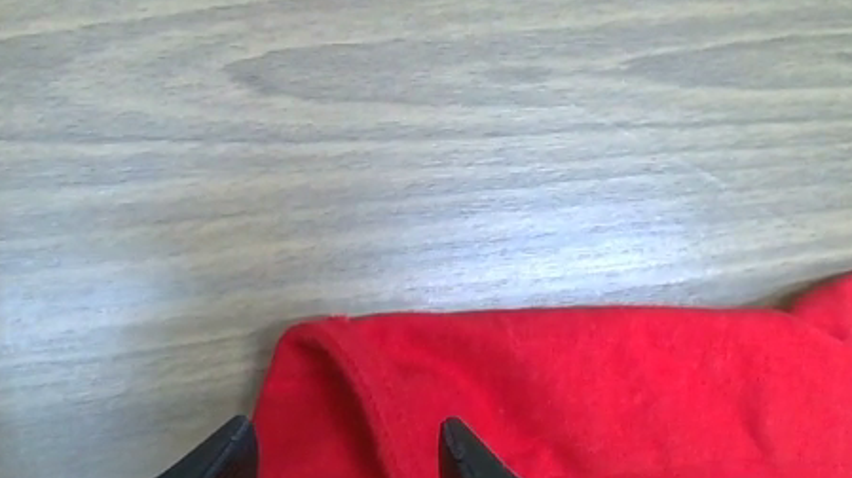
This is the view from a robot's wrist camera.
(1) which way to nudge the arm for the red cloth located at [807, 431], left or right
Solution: Right!
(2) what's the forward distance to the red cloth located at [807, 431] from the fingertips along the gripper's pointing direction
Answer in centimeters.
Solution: The red cloth located at [807, 431] is 4.5 cm ahead.
